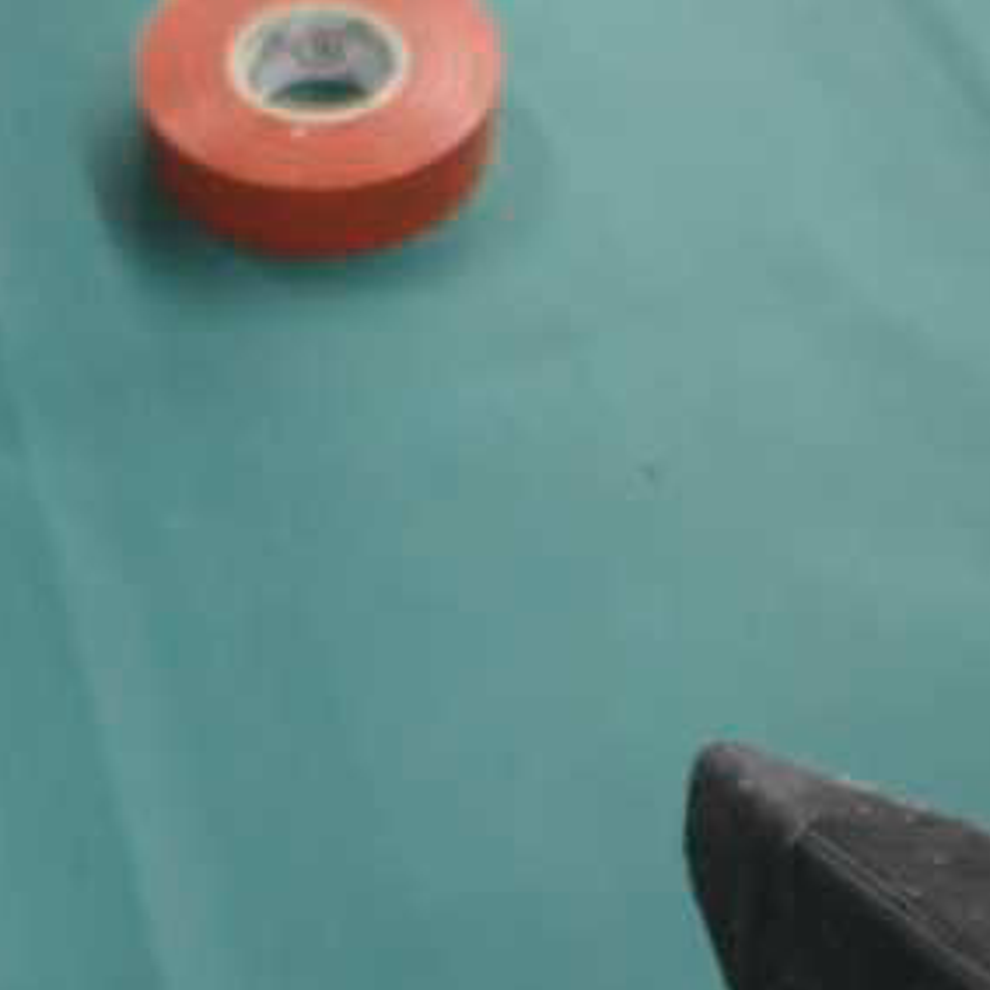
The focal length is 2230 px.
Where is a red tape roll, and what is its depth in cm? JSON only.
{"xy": [316, 78], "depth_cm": 46.2}
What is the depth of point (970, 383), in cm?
42.5
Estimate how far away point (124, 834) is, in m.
0.375
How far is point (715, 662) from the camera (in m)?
0.391
